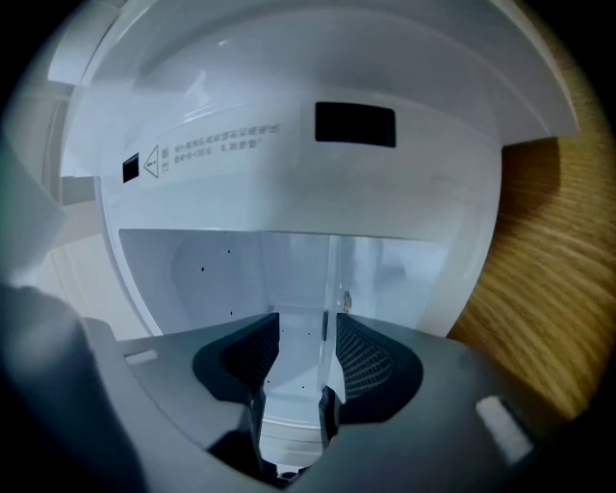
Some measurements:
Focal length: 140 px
the black rectangle at <353, 123>–the printed warning label at <208, 144> distance: 45 mm
the point at <273, 139> distance from the point at <207, 122>: 26 mm
the black rectangle at <353, 123> camera depth: 32 mm
the printed warning label at <208, 144> depth (from camera): 36 mm
